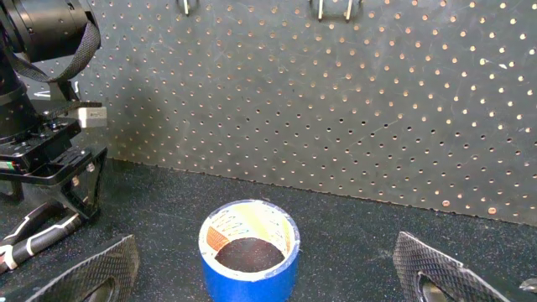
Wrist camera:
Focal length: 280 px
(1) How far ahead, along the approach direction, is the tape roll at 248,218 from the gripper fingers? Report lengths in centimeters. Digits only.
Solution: 14.8
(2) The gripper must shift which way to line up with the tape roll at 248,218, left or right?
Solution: left
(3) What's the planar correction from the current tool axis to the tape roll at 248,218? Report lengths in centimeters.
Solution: 2.2 left / 12.3 down
